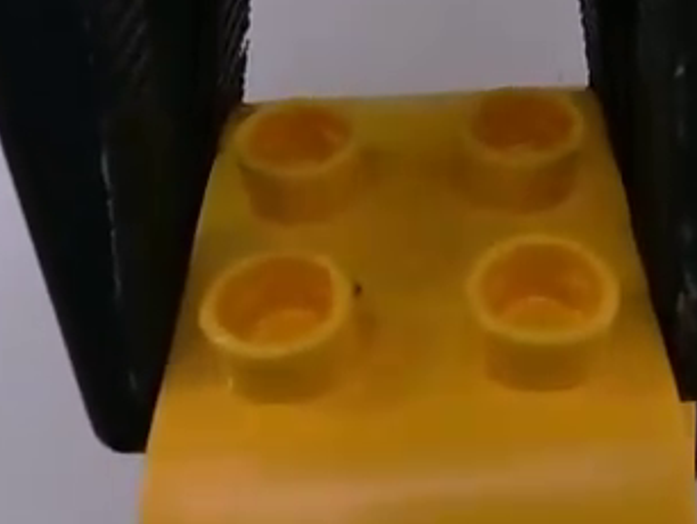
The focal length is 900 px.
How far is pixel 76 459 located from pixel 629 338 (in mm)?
92

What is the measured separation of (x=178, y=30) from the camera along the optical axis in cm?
8.2

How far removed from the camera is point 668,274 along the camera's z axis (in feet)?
0.194

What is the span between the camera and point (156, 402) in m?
0.064

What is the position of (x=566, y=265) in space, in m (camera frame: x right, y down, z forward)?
(0.016, 0.000, 0.063)

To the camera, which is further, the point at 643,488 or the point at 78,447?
the point at 78,447

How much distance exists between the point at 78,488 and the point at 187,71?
7.0cm

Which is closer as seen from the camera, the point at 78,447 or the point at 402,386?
the point at 402,386

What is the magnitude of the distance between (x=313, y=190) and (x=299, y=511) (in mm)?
27

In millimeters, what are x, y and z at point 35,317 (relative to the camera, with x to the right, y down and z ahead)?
(-50, 9, 149)

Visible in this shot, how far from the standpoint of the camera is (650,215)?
0.061 meters

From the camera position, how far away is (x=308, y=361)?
6.1 cm

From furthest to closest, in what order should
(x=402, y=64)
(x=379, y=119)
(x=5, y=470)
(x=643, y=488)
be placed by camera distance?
(x=402, y=64)
(x=5, y=470)
(x=379, y=119)
(x=643, y=488)

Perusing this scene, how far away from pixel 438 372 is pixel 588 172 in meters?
0.024

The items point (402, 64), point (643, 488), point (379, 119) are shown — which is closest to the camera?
point (643, 488)

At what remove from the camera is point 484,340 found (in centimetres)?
6.1

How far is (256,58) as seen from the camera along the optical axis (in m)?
0.191

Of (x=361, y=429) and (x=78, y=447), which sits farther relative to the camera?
(x=78, y=447)

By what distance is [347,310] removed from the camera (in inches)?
2.48

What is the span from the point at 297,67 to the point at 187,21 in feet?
0.340

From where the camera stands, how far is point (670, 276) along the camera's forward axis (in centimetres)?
5.9

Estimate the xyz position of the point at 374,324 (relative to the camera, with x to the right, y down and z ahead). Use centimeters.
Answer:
(0.2, 0.5, 6.6)
